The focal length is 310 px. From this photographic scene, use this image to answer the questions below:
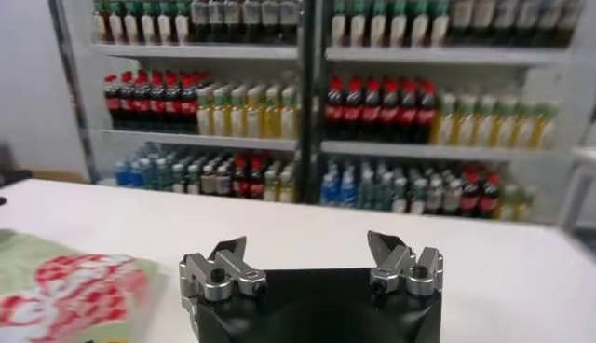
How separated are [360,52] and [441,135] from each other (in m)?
0.447

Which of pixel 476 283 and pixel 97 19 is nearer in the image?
pixel 476 283

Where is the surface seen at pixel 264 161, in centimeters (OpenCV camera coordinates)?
(-17.0, -6.2, 140.4)

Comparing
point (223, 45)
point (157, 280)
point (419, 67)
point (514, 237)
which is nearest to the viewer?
point (157, 280)

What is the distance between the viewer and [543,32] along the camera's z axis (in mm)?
1088

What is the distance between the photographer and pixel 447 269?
0.415 metres

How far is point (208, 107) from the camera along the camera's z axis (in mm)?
1308

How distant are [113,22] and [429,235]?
1.460 metres

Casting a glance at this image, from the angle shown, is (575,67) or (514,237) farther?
(575,67)

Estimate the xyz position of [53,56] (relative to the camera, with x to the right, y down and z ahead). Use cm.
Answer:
(-162.3, -77.7, 200.4)

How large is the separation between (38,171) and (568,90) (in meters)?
3.255

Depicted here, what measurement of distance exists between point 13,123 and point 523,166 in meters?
3.206

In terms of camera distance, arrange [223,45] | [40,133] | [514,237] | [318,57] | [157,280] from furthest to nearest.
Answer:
[40,133] > [223,45] > [318,57] > [514,237] > [157,280]

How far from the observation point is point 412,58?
1136 mm

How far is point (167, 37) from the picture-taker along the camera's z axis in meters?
1.263

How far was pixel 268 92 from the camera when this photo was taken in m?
1.268

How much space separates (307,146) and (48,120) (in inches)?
82.24

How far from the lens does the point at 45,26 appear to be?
193.9cm

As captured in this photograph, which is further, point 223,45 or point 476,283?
point 223,45

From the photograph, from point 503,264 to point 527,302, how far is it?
7.3 centimetres

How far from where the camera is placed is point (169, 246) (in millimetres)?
451

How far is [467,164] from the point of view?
1.372m

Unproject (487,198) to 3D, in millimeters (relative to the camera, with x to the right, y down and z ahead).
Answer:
(743, 94, 1226)
